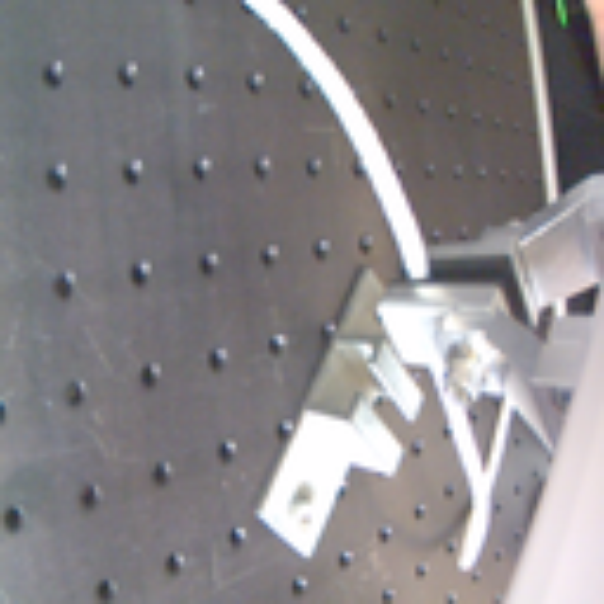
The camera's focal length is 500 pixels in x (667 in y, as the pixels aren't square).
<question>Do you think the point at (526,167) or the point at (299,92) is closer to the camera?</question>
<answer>The point at (299,92) is closest.</answer>
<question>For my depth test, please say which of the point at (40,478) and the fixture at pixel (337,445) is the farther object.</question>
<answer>The fixture at pixel (337,445) is farther.</answer>
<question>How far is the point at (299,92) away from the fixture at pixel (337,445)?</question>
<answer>Approximately 10.7 cm.</answer>
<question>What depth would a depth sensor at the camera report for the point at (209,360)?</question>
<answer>Its depth is about 16.9 cm.</answer>
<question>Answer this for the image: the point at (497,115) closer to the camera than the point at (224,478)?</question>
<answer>no</answer>
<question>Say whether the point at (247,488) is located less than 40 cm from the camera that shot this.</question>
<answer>yes</answer>
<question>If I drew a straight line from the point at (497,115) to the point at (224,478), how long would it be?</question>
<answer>Close to 23.4 cm.</answer>
